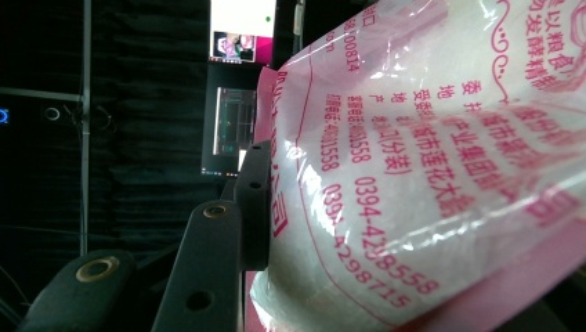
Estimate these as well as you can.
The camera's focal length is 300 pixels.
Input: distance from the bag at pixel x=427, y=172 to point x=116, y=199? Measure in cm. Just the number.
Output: 261
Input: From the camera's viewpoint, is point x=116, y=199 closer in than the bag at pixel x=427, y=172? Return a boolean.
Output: false
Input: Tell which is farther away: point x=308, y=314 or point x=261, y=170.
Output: point x=261, y=170
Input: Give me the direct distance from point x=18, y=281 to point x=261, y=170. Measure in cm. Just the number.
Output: 321
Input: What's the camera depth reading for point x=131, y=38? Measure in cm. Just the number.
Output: 215
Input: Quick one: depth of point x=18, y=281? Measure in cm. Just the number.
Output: 233
